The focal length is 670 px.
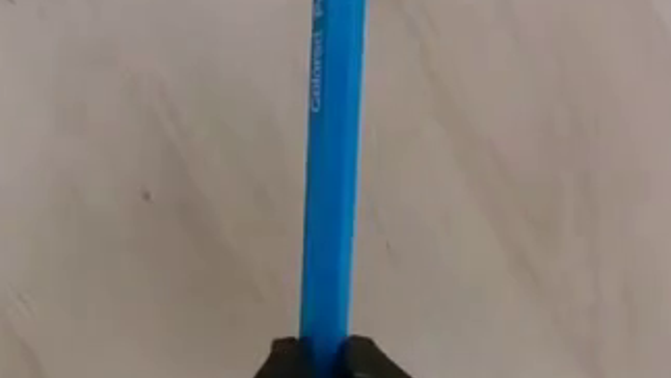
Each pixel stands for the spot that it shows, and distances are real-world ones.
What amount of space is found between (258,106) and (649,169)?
7.4cm

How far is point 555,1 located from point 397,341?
0.069m

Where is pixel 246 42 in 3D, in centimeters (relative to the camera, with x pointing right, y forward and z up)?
(-1.7, 12.4, 2.6)

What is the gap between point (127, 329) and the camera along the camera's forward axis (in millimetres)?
121

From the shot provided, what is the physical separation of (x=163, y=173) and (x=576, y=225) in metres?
0.078

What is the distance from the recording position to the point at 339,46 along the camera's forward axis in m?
0.100

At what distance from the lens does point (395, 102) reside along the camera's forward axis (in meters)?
0.127

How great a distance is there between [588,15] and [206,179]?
7.6 centimetres

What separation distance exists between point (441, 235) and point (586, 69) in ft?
0.132

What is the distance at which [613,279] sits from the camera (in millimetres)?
132

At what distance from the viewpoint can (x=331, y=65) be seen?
100 mm

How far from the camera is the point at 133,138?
12.2cm

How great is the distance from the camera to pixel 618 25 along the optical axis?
132mm

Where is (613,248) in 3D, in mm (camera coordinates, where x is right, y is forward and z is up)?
(52, 132, -11)

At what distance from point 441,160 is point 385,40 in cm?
2.4

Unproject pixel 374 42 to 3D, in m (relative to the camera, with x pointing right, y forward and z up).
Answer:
(0.007, 0.127, 0.026)

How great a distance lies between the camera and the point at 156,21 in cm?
12.2

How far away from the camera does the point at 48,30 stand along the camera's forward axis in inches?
4.71
